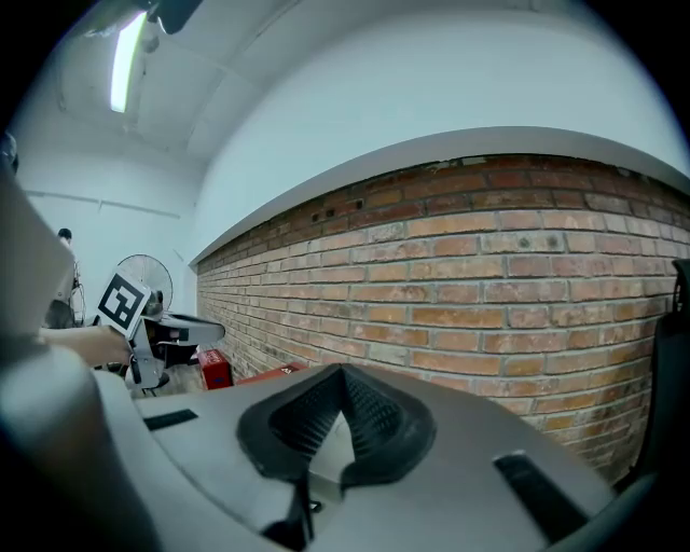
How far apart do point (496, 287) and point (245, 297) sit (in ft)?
3.674

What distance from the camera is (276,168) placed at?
0.548m

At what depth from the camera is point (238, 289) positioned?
3.097 ft

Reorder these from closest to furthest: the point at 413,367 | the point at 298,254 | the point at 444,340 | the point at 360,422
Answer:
the point at 360,422 < the point at 444,340 < the point at 413,367 < the point at 298,254

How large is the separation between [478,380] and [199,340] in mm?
569

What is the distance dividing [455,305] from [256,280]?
887mm

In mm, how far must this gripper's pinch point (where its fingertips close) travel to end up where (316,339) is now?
496

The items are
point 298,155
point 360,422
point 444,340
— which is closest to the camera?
point 360,422

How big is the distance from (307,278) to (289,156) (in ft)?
1.552

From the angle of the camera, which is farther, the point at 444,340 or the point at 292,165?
the point at 292,165

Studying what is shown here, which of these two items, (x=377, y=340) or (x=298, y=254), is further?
(x=298, y=254)

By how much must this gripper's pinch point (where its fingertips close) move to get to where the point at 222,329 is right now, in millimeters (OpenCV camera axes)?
(-191, 26, 114)

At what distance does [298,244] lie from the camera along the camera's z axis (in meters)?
0.649

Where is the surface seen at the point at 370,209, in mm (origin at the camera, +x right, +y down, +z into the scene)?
(78, -221, 483)

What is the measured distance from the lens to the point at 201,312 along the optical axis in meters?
1.595

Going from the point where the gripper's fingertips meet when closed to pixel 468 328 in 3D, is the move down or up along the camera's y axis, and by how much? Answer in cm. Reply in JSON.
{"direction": "down", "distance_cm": 6.1}

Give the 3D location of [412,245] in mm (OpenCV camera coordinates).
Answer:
(179, -93, 411)

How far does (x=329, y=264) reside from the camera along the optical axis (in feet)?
1.823

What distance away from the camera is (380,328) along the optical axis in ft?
1.462

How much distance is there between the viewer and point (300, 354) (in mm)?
606

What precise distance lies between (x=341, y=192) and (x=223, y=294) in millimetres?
1185

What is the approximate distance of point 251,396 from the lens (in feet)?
0.202

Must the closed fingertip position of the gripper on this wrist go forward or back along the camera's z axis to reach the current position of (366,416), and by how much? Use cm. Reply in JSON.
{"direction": "back", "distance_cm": 3.0}

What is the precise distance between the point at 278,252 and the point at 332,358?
51.6 centimetres

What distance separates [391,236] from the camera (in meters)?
0.444

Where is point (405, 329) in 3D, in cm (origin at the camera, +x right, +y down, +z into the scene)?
(16.0, 13.0, 40.7)

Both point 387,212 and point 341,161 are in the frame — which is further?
point 387,212
